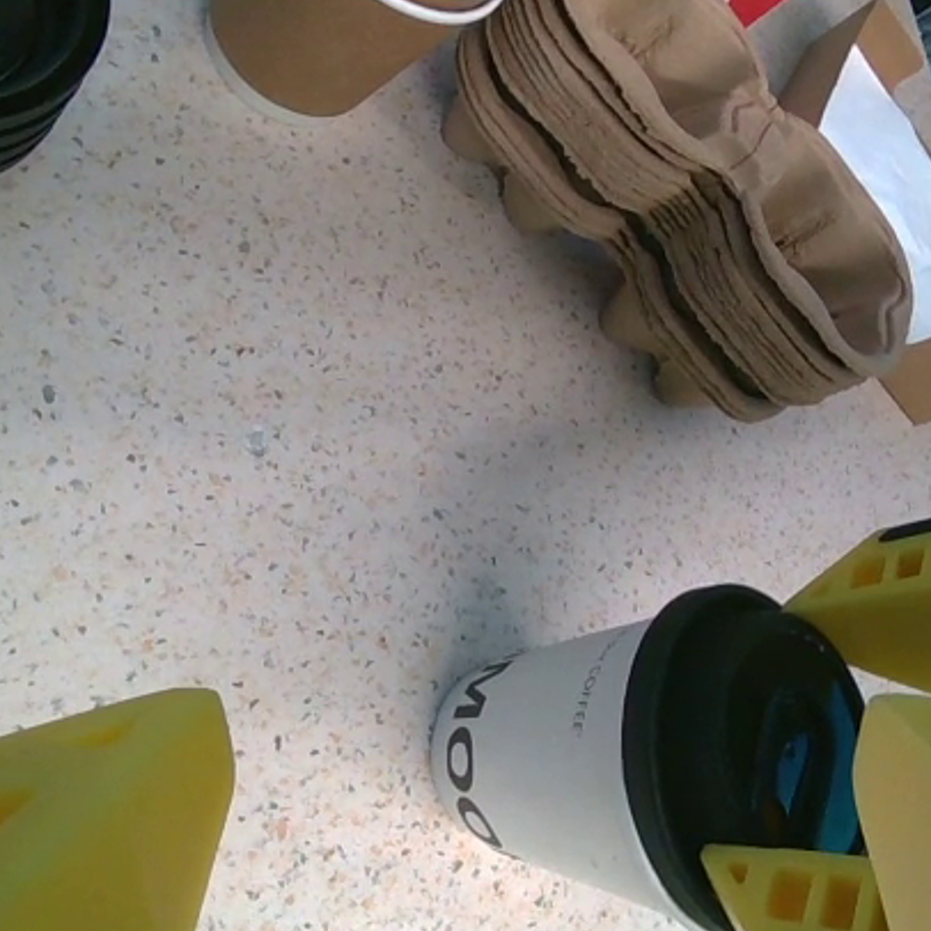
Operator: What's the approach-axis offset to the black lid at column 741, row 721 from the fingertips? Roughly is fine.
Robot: Still 9 centimetres.
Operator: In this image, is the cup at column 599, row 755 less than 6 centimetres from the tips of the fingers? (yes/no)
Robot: no
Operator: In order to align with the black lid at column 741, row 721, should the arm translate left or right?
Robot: Going by the photo, right.
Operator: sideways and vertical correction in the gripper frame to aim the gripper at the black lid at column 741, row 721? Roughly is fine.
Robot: The gripper should go 5 centimetres to the right and 9 centimetres down.
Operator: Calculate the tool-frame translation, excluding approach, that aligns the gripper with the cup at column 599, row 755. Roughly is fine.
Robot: To center the cup at column 599, row 755 on the tool axis, the gripper moves 1 centimetre to the right and 11 centimetres down.
